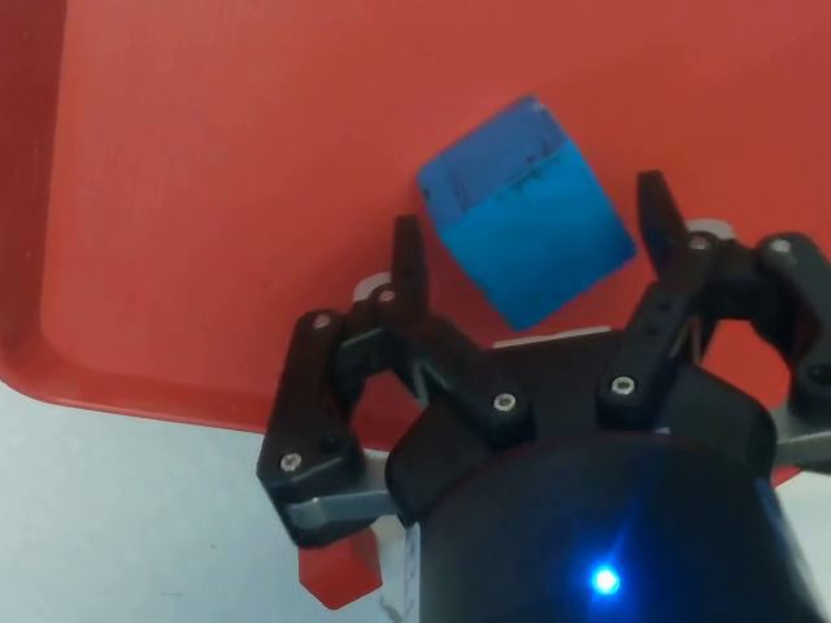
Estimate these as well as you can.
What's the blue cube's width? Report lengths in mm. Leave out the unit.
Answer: 48
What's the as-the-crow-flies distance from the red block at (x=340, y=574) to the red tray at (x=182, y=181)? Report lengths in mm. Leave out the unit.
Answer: 183
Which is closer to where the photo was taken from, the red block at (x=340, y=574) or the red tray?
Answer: red tray
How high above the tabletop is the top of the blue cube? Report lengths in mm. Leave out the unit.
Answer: 51
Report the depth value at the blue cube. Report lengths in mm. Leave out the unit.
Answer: 237
